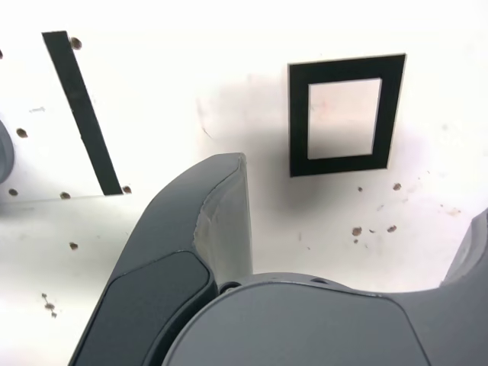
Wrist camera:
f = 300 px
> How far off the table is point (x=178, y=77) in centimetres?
0.0 cm
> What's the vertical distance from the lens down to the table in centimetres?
26.0 cm
